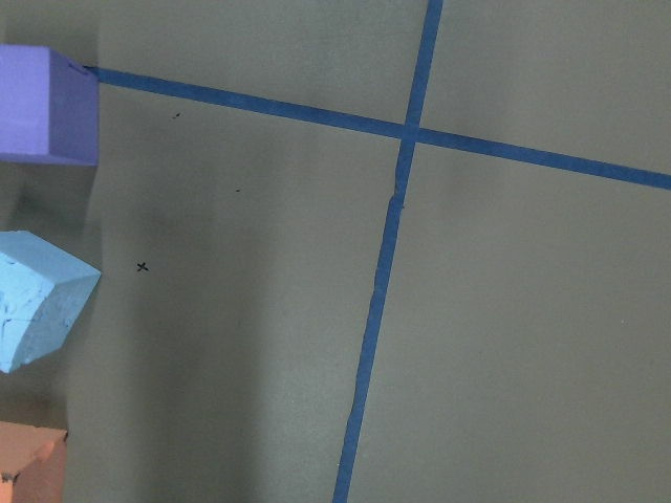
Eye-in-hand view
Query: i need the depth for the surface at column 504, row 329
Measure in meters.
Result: 0.349 m.
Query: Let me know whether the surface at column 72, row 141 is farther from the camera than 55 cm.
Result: Nope.
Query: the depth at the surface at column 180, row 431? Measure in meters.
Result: 0.347 m.
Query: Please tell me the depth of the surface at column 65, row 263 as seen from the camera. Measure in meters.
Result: 0.314 m.
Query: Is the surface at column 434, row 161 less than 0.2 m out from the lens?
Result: Nope.
